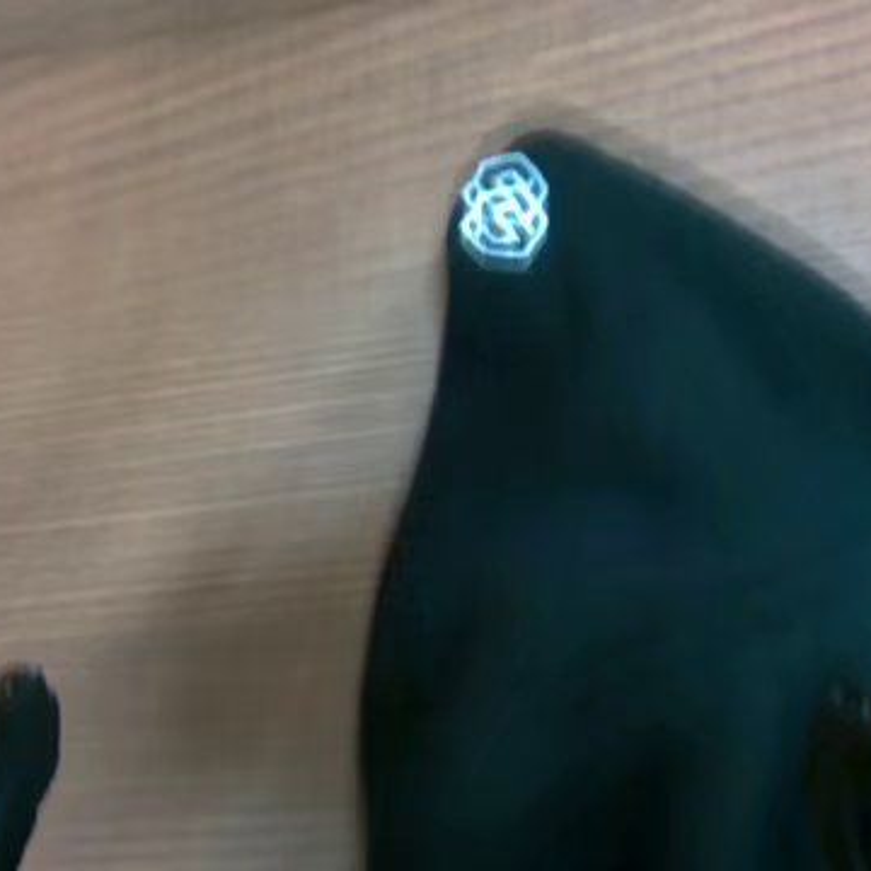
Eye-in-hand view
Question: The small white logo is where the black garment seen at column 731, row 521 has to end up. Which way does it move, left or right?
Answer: left

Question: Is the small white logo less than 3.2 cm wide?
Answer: yes

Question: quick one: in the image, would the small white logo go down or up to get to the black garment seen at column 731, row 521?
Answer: down

